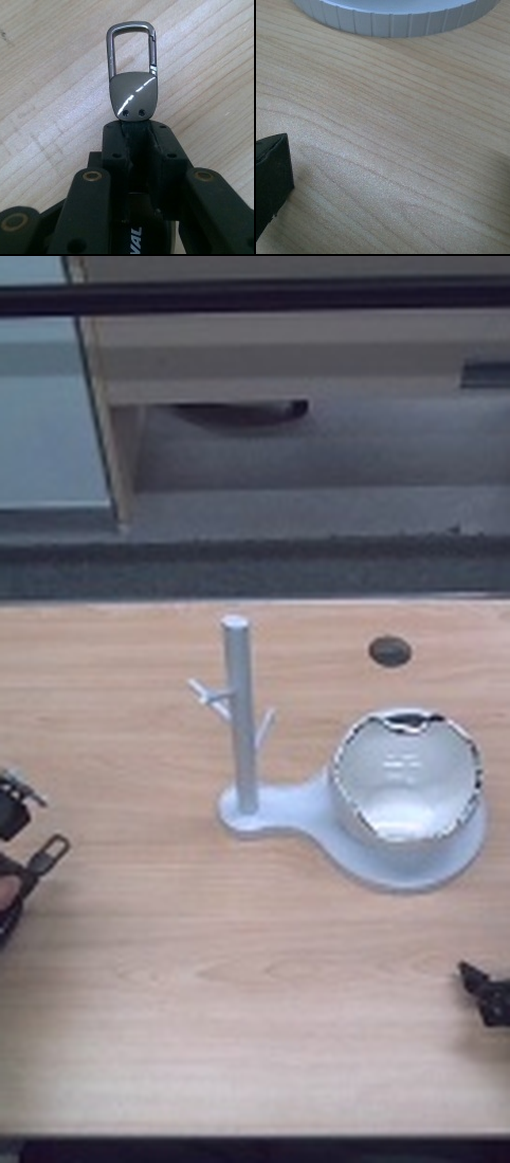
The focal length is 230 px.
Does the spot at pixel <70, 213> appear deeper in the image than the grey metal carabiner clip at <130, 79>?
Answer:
no
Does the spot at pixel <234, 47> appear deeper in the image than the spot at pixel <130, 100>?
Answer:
yes
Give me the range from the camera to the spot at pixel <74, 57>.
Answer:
5.4 inches
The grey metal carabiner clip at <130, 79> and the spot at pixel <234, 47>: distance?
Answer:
3.2 inches
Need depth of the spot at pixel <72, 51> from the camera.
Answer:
5.4 inches
